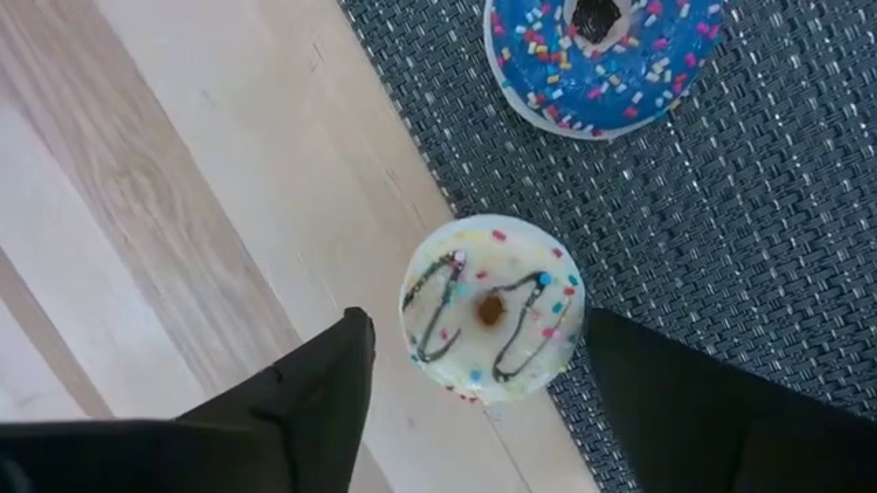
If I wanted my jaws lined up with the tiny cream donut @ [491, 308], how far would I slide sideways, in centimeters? Right by 0.2 centimetres.
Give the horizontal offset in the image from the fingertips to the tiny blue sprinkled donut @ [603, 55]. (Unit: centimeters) Right by 2.4 centimetres.
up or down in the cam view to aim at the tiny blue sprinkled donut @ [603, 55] Up.
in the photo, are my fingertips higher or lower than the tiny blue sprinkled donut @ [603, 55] Lower.
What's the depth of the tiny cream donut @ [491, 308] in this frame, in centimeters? 11.2 centimetres.
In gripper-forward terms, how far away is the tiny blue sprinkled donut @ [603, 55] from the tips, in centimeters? 0.6 centimetres.
